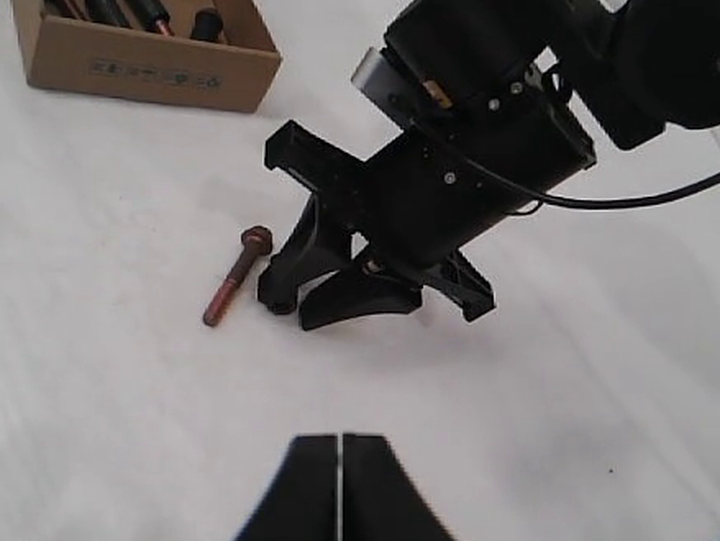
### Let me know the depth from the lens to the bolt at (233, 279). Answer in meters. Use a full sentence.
Measured from the camera, the bolt at (233, 279) is 0.448 meters away.

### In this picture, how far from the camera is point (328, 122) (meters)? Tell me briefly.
The range from the camera to point (328, 122) is 0.582 meters.

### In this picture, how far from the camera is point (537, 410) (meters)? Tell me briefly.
Point (537, 410) has a depth from the camera of 0.515 meters.

